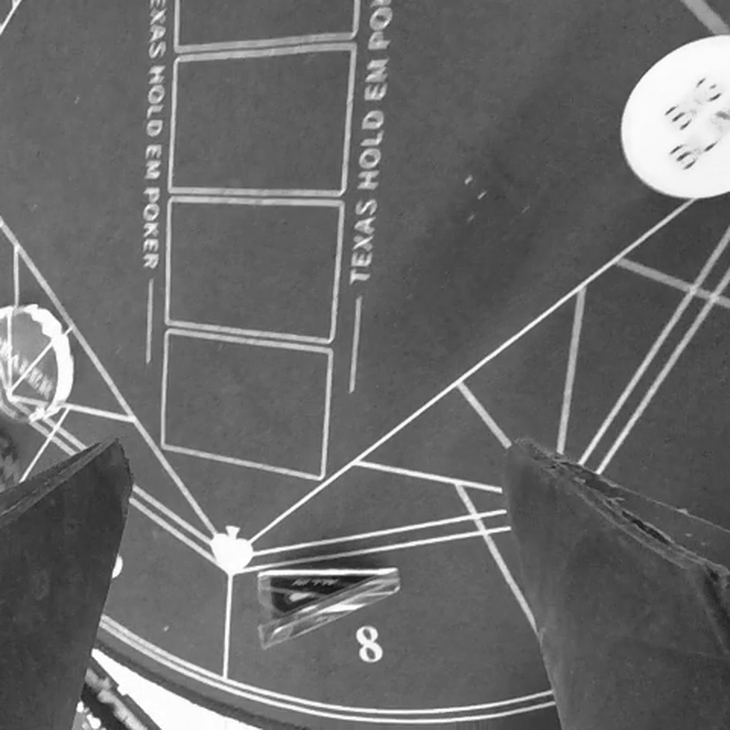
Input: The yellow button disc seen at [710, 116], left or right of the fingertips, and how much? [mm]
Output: 131 to the right
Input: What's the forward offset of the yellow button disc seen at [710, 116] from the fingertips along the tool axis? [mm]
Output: 122
